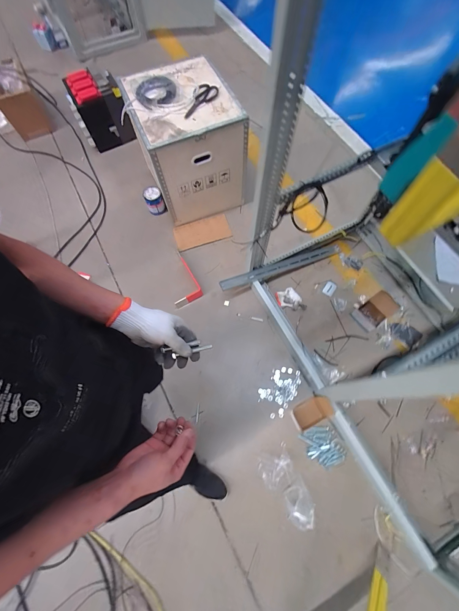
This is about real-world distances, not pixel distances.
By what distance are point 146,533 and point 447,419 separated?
137.8cm

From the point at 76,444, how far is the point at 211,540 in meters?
1.10

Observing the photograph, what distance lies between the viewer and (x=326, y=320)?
1.37 m

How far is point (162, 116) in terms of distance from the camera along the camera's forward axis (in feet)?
3.78

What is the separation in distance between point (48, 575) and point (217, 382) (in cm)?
96.2

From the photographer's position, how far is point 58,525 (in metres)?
0.31

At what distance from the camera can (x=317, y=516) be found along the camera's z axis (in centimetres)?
109.4

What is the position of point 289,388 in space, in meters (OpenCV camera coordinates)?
(0.281, 0.388, 1.249)

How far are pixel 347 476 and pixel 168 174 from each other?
1527 millimetres

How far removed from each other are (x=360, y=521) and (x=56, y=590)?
3.971 ft

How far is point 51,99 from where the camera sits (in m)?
1.91

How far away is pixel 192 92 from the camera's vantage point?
117.6 cm

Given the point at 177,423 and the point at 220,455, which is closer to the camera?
the point at 177,423

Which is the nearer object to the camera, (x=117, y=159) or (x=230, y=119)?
(x=230, y=119)

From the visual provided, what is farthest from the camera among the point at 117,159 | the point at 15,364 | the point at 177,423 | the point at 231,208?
the point at 117,159

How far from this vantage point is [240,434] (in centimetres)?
118.4

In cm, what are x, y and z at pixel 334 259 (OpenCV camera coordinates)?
(56.9, -25.1, 144.5)

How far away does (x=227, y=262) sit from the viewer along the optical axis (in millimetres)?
1431

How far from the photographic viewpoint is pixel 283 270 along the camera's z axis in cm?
136.4

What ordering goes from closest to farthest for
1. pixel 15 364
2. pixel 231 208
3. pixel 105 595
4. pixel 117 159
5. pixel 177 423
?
pixel 15 364 < pixel 177 423 < pixel 105 595 < pixel 231 208 < pixel 117 159

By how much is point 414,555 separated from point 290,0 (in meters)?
1.76

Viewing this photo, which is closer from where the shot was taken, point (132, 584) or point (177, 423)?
point (177, 423)

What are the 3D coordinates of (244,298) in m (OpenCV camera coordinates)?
(0.076, -0.035, 1.390)
